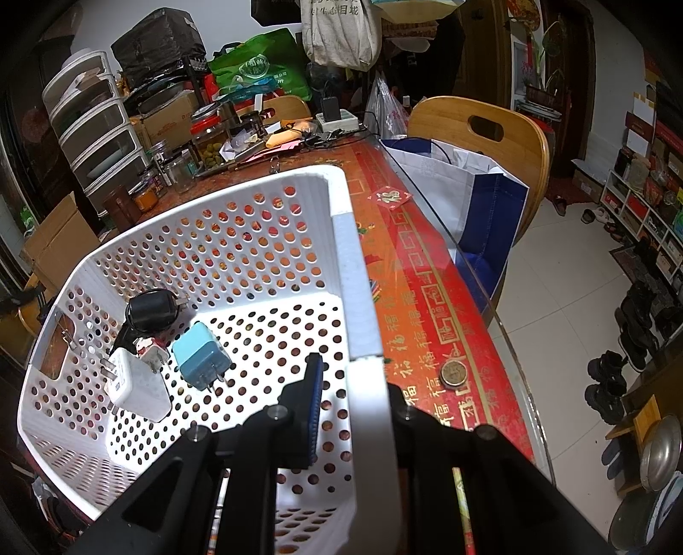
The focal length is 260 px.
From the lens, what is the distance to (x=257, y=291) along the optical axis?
0.241 metres

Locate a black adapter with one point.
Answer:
(152,310)

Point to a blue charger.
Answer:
(201, 357)

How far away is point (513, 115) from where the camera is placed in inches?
13.17

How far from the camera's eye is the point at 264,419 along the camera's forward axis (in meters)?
0.074

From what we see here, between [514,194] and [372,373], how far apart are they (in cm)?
47.8

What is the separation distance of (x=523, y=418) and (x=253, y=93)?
4.159ft

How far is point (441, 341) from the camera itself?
0.677ft

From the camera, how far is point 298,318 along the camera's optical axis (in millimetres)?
233

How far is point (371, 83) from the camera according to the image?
0.662 meters

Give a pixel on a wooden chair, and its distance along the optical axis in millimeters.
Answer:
(483, 137), 448 millimeters

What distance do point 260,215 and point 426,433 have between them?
17.7 centimetres

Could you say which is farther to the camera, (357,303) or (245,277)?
(245,277)

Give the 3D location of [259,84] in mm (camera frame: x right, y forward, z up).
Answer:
(-326, 797, 866)

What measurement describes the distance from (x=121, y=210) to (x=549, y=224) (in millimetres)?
2282

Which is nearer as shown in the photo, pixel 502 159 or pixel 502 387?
pixel 502 387

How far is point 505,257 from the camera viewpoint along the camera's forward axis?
0.458 meters

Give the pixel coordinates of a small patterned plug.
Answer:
(150,348)

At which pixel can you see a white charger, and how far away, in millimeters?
[139,387], 162 millimeters

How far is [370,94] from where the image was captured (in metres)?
0.672

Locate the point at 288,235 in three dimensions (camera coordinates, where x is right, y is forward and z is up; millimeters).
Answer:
(-40, 203, 46)

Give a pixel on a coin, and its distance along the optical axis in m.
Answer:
(453, 372), 0.184 m

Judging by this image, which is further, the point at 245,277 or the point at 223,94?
the point at 223,94
